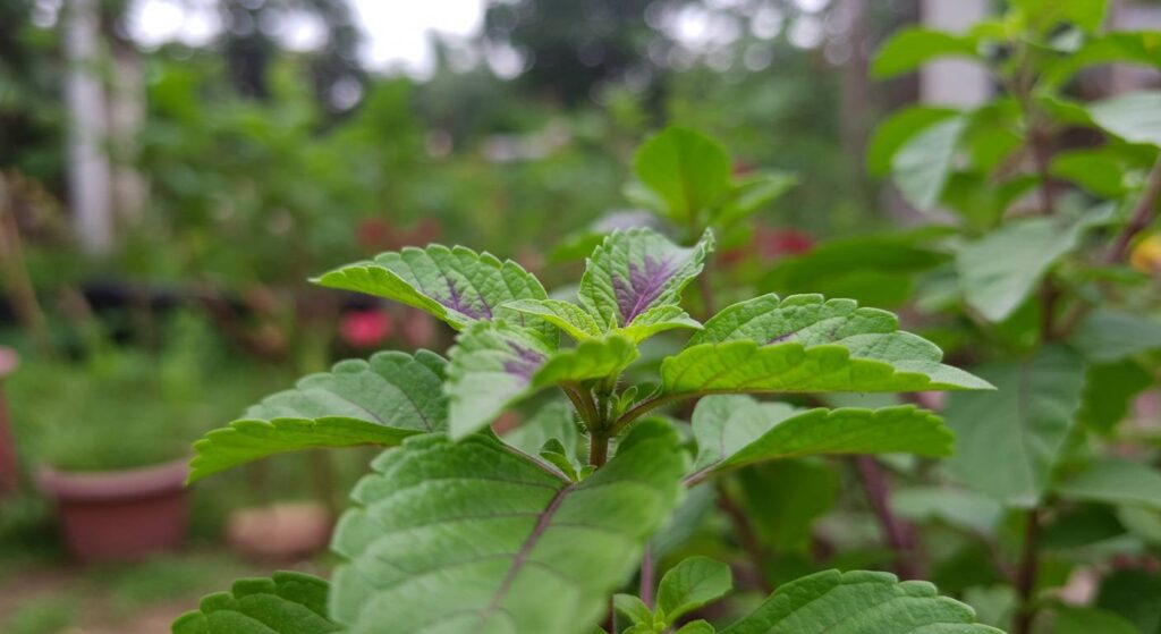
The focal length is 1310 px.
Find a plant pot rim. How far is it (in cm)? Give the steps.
Location: (113, 482)
Edges: (41, 485), (188, 475)
Apparent size = sqrt((188 - 41)**2 + (485 - 475)**2) = 147 px
True size ~ 24.4 cm
Depth = focal length * true size / apparent size = 1310 * 24.4 / 147 = 217.4 cm
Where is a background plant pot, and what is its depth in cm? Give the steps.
Location: (119, 509)
Edges: (58, 509), (188, 509)
Apparent size = 188 - 58 = 130 px
True size ~ 21.6 cm
Depth = focal length * true size / apparent size = 1310 * 21.6 / 130 = 217.7 cm
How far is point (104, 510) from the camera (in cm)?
215.7
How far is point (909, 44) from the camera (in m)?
1.039
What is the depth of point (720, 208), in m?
0.996
